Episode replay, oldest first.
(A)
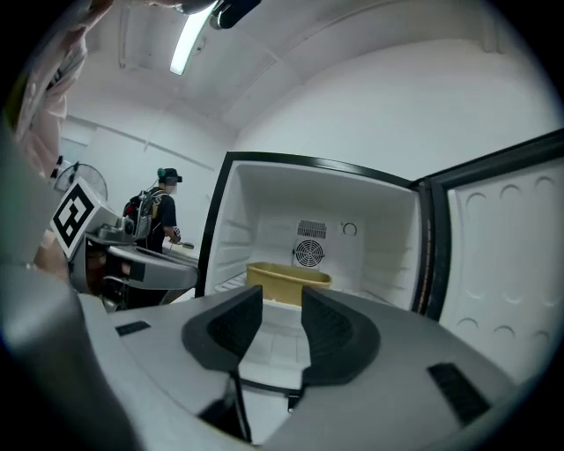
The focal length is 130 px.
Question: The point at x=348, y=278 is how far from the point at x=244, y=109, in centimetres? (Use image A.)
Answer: 273.4

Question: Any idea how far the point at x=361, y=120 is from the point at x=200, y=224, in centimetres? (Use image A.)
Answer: 248.1

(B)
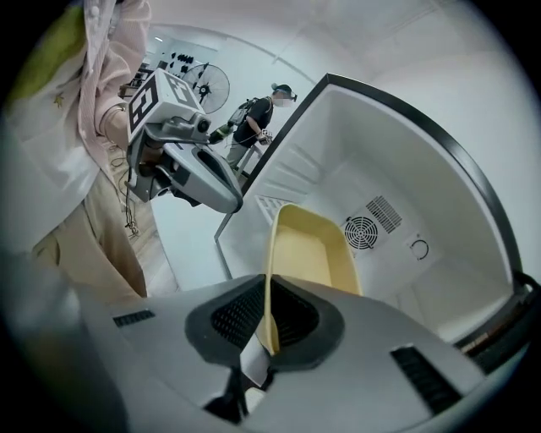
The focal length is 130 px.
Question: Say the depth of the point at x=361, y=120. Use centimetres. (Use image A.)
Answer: 69.3

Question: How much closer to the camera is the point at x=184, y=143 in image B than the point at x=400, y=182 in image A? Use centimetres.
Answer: 8.2

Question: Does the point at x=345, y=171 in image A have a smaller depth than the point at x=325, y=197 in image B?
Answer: yes

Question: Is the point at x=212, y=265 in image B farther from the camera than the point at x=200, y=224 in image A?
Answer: no

